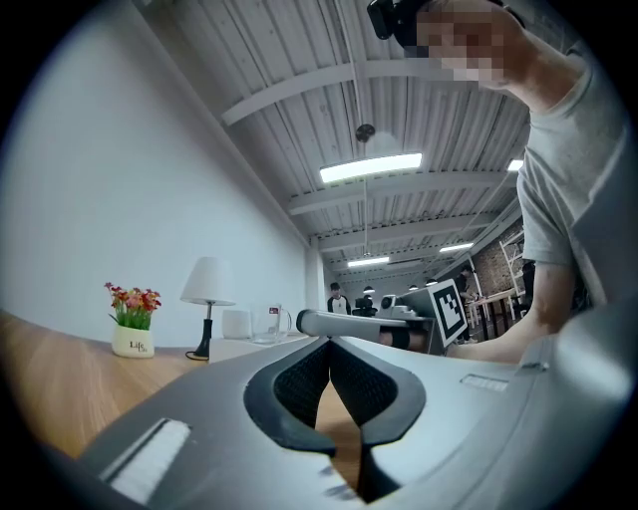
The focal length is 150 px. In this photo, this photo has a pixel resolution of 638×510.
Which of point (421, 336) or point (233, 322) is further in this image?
point (233, 322)

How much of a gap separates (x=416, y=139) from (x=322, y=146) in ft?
3.654

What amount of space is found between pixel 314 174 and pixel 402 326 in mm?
2024

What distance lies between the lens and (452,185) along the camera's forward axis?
60.98 inches

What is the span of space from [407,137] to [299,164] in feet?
4.320

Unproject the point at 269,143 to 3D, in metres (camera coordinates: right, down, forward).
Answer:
(-0.559, -1.235, 1.397)

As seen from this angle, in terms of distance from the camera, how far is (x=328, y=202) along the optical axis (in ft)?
6.349

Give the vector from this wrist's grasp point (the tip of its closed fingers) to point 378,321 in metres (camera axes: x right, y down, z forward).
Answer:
(0.049, 0.012, 0.026)

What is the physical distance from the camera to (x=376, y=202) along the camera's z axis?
7.329 ft

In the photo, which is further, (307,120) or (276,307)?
(307,120)

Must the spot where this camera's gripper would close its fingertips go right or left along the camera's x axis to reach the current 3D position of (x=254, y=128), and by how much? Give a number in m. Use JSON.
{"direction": "left", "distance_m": 0.691}

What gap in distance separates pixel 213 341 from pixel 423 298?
1.485 ft

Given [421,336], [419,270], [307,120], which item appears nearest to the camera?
[421,336]

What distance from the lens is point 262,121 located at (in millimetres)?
1162

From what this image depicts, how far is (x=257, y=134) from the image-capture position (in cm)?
128.3

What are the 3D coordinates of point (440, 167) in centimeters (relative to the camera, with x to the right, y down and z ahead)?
(168.2, -123.1, 160.4)

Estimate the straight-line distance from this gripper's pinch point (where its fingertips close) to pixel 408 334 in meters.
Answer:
0.089

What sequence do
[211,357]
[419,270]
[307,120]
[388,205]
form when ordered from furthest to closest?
[419,270], [388,205], [307,120], [211,357]

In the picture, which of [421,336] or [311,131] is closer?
[421,336]

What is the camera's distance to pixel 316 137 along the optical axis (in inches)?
54.50

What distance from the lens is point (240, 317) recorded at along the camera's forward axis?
337mm

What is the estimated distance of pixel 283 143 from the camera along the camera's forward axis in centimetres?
141.6

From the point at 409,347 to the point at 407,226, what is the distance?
3.042 metres

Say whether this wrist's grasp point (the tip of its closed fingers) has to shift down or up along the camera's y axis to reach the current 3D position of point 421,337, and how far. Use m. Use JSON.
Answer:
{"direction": "down", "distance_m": 0.031}

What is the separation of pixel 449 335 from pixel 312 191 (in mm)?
2188

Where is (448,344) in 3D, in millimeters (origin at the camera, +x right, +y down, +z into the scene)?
(133, 93, 114)

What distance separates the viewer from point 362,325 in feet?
0.442
